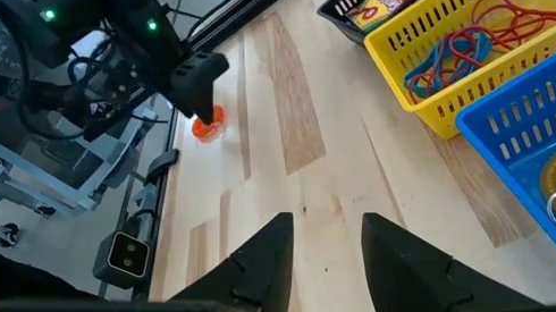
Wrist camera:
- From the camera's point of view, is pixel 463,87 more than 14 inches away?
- no
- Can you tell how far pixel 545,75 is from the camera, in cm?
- 20.1 centimetres
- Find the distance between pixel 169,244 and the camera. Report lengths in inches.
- 16.5 inches
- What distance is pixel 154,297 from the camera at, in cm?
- 38.1 centimetres
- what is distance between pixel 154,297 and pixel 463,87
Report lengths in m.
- 0.344 metres
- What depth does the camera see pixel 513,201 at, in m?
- 0.223 metres
